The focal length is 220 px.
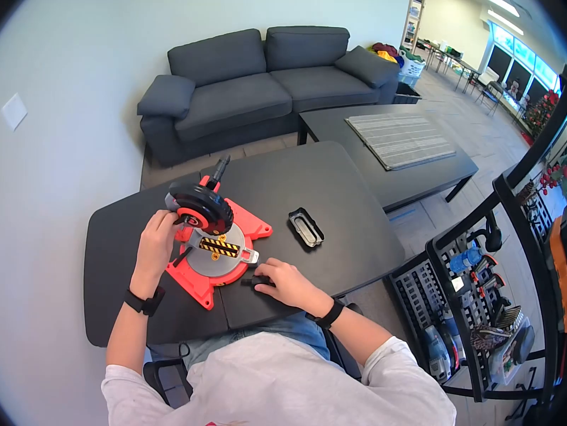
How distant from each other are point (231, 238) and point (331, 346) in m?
0.427

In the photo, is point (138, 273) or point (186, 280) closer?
point (138, 273)

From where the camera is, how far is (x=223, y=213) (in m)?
0.360

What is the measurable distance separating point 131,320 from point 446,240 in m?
1.012

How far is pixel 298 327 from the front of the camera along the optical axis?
0.480 meters

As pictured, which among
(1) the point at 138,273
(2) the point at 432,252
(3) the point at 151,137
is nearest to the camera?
(1) the point at 138,273

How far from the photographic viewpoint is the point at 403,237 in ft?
4.003

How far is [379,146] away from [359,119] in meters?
0.238

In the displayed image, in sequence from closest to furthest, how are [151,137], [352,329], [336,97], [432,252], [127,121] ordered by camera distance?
[352,329] → [432,252] → [127,121] → [151,137] → [336,97]

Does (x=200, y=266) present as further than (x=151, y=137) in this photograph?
No

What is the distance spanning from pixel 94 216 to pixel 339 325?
1.018 metres

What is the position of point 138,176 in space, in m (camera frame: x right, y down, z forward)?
(-0.925, -0.242, 1.158)

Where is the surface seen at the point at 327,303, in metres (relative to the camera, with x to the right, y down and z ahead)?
(0.084, 0.169, 0.380)

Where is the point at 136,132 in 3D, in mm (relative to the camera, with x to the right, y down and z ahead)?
(-880, -492, 1036)

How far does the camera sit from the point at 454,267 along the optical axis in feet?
2.080

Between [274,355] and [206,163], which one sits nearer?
[274,355]

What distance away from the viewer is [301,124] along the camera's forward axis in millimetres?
1205

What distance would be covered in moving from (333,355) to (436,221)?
1.260 metres

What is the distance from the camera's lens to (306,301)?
1.263 ft

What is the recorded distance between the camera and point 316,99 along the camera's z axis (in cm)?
143.2

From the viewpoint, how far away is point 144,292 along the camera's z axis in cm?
30.6

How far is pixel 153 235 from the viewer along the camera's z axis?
322mm

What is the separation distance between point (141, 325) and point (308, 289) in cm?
32.6
